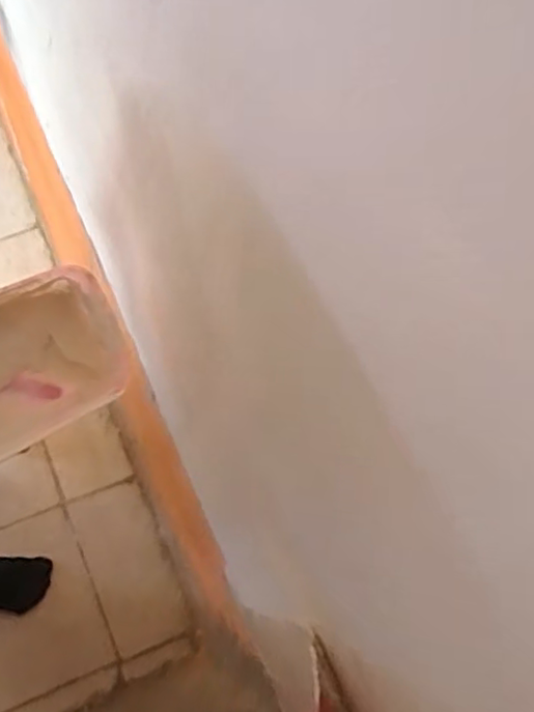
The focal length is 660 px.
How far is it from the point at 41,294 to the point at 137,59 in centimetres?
24.0

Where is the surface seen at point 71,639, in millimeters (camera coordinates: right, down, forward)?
(-384, 546, 1268)

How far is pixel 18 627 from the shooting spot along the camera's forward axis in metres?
1.259

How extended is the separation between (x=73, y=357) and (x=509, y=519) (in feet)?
1.090

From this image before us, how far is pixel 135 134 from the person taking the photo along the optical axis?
0.410m

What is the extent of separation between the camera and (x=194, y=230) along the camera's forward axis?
38.6cm

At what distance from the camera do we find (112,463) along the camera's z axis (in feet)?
4.530

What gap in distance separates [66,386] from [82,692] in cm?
94.5

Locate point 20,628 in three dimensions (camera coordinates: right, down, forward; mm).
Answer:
(-485, 529, 1260)

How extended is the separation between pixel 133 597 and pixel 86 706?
0.210 m

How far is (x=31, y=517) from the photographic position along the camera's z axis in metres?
1.312

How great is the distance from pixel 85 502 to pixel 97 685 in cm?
33.5

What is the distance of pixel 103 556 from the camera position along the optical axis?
1.313m

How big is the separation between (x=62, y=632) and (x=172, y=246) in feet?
3.590

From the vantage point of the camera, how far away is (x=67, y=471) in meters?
1.360

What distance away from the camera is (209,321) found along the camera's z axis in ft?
1.402

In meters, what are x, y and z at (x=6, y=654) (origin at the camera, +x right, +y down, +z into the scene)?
(-0.503, 0.571, 1.238)

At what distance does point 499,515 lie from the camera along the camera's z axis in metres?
0.365
